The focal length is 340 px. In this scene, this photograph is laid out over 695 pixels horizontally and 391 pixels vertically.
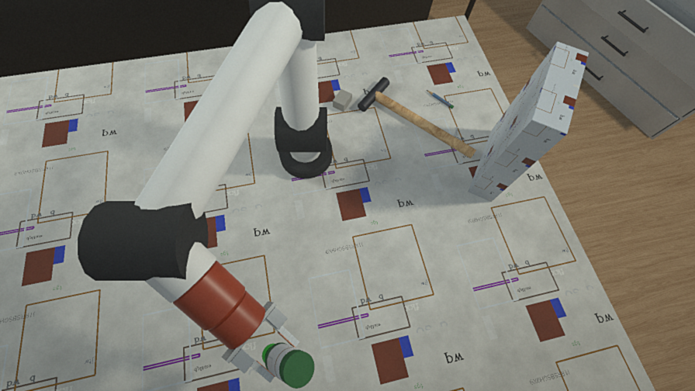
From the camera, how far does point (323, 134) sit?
0.672m

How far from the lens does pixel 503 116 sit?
79.3 cm

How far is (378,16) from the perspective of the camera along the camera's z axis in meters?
1.244

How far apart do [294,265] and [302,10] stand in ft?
1.551

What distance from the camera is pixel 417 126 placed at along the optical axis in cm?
85.0

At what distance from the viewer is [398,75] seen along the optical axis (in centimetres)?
92.6

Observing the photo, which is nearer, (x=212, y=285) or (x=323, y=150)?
(x=212, y=285)

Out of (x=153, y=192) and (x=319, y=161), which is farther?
(x=319, y=161)

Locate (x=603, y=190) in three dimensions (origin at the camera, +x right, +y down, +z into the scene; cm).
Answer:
(114.7, -2.3, 151.3)

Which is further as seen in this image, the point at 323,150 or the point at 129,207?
the point at 323,150

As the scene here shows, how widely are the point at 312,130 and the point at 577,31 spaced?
170.9cm

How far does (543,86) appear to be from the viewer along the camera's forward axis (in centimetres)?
56.5

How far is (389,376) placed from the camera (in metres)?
0.634

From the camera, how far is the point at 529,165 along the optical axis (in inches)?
24.63

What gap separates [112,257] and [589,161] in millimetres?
1842

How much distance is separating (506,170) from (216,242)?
61.5 centimetres

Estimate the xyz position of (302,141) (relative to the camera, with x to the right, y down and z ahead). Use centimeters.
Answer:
(-9.1, -10.8, 67.7)
